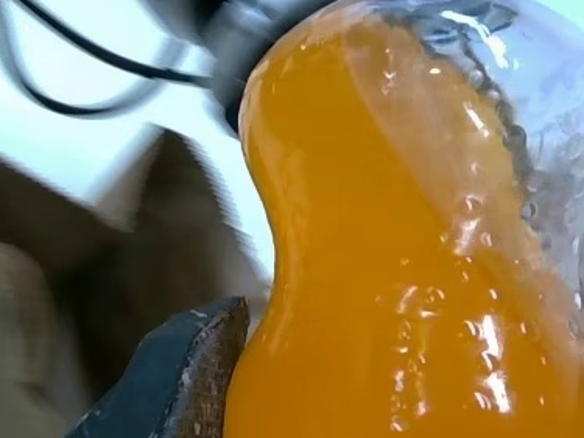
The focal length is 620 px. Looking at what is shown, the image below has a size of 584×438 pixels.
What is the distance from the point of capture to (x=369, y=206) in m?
0.078

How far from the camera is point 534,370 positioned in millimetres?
68

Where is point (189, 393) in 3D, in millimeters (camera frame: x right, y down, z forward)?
(-12, 20, 71)

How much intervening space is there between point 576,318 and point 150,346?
55 millimetres

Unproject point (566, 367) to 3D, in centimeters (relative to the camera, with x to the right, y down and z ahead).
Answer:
(3.2, 1.7, 6.8)

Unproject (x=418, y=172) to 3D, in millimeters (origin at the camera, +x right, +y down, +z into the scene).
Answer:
(16, -6, 77)

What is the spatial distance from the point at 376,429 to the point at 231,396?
0.022 metres

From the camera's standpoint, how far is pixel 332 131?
0.082 metres

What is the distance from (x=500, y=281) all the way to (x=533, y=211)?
0.037 ft

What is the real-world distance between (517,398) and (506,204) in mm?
24

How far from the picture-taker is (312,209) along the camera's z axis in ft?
0.273

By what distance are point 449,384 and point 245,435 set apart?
0.026m

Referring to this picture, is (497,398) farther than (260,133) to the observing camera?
No

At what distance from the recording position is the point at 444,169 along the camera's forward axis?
0.251 feet

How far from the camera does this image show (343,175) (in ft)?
0.265

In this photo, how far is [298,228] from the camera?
8.5cm

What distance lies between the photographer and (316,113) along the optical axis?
84 millimetres

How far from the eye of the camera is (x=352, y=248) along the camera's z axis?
7.8cm
